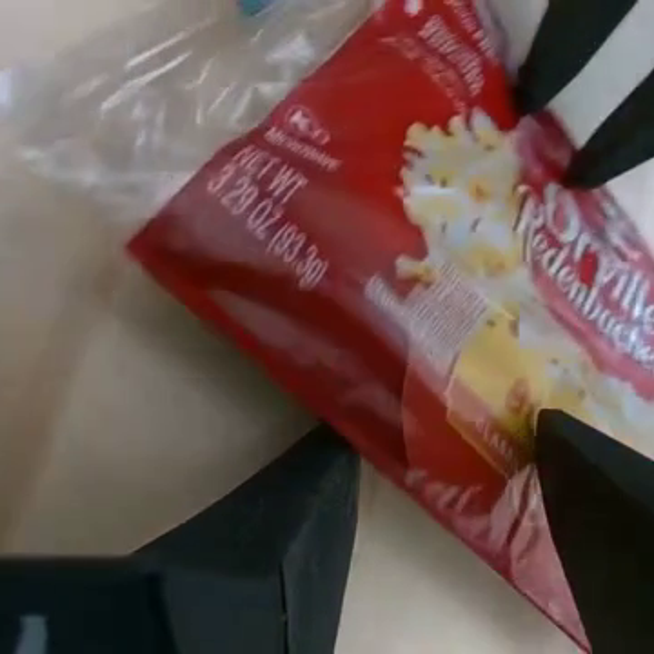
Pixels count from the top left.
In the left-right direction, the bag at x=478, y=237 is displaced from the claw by 0.004 meters to the right.
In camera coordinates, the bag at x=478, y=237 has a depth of 0.105 meters.
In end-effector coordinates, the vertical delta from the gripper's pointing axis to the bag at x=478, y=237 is 0.034 meters up.
